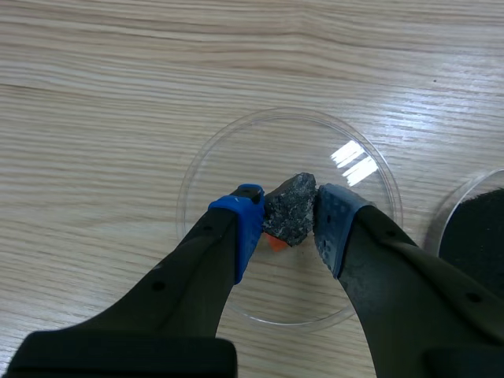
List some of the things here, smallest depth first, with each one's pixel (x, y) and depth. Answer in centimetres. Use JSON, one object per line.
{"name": "black powder", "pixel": [472, 241], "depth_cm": 12.8}
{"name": "clear container", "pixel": [483, 182], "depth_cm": 13.2}
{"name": "clear petri dish", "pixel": [287, 289], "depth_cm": 13.7}
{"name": "orange piece", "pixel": [276, 244], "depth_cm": 13.9}

